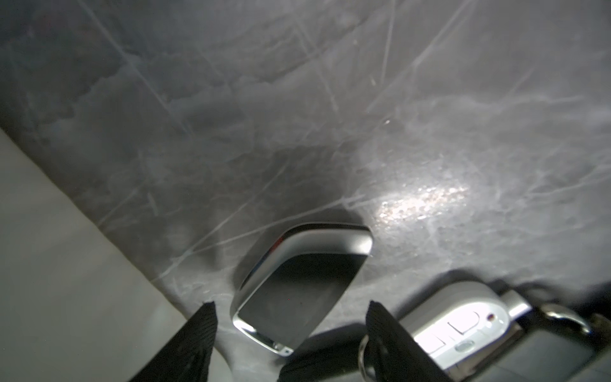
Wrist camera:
**From where the camera stands, is the spot at pixel (247, 254) or the spot at pixel (463, 131) closer? Answer in a sentence.**
Of the spot at pixel (247, 254) and the spot at pixel (463, 131), nearest the camera position is the spot at pixel (463, 131).

**Looking at this photo, what's the depth of the spot at pixel (349, 134), in inches? Round it. Answer in a sentence.**
Along the camera's viewing axis, the spot at pixel (349, 134) is 3 inches out.

**Calculate the distance from the spot at pixel (247, 254) to the spot at pixel (463, 131). Use inches. Round it. Answer in a sentence.**
Measured point to point, the spot at pixel (247, 254) and the spot at pixel (463, 131) are 4 inches apart.

